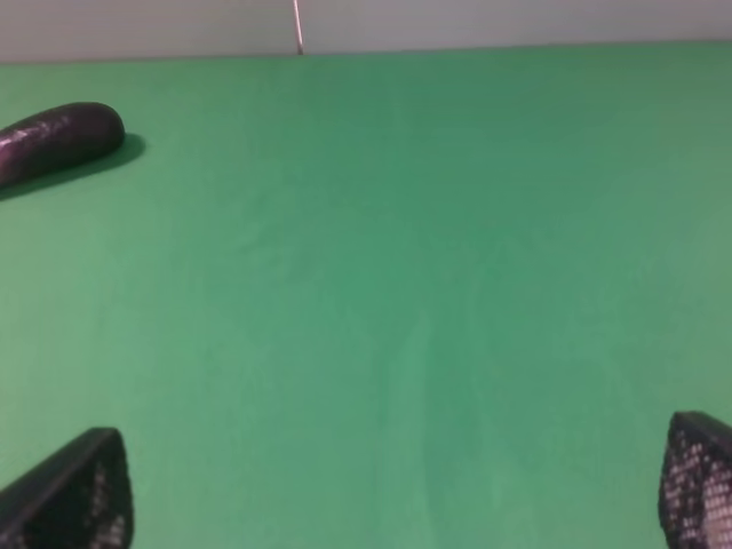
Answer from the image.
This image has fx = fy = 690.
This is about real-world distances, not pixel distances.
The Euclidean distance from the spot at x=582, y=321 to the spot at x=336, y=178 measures 21.9 cm.
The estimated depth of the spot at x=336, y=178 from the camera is 54.6 cm.
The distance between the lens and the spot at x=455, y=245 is 49.2 cm.
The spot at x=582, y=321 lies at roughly 44.4 cm from the camera.
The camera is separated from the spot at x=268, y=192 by 53.7 cm.
